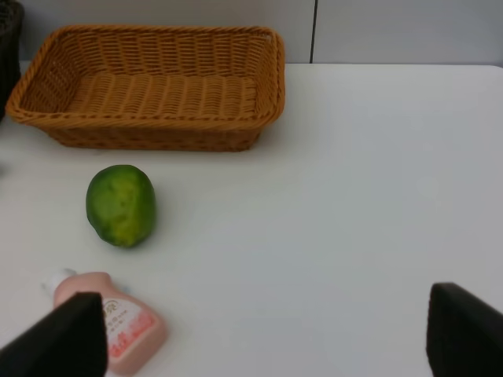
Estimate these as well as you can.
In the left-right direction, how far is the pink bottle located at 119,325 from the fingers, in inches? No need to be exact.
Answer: left by 4 in
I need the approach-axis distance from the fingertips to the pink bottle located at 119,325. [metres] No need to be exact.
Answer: 0.18 m
